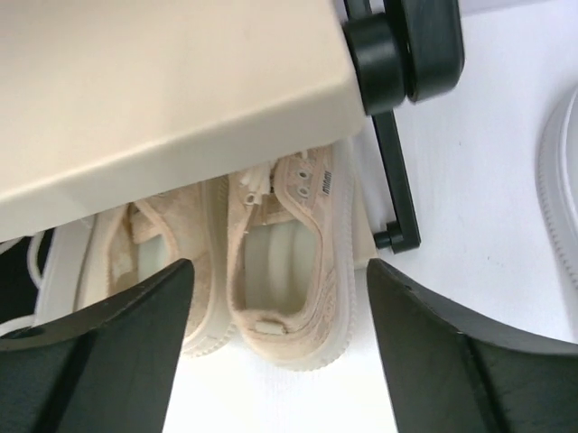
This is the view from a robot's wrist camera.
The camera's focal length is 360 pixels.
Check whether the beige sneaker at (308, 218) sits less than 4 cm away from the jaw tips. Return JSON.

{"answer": false}

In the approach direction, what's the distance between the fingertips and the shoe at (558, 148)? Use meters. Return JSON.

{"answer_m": 0.12}

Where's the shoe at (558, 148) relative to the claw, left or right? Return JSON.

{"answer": "right"}

